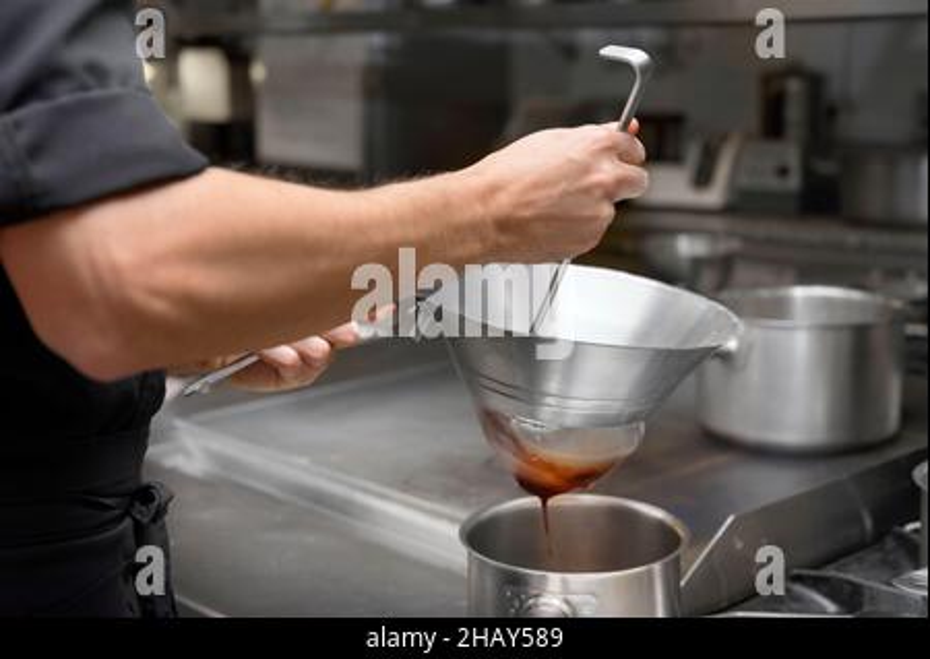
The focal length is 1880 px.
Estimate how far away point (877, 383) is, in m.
1.71
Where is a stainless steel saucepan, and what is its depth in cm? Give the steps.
Position in the image: (575, 560)
Edges: (470, 560), (680, 558)
Span in pixels = sqrt((680 - 470)^2 + (560 - 558)^2) = 210 px
Physical span: about 15.4 cm
Distance from the camera = focal length * physical span / span in pixels = 1880 * 15.4 / 210 = 137.9 cm
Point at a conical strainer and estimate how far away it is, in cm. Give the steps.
Position in the image: (573, 360)
Edges: (457, 368), (738, 331)
Span in pixels = sqrt((738 - 457)^2 + (368 - 331)^2) = 283 px
Physical span: about 19.7 cm
Distance from the camera = focal length * physical span / span in pixels = 1880 * 19.7 / 283 = 130.9 cm
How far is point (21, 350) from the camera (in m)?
1.17
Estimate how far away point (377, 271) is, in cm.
113.8
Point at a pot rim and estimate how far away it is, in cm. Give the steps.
Position in the image: (583, 498)
Edges: (459, 534), (689, 536)
Span in pixels = sqrt((689 - 459)^2 + (536 - 534)^2) = 230 px
Physical span: about 16.6 cm
Distance from the camera = focal length * physical span / span in pixels = 1880 * 16.6 / 230 = 135.7 cm
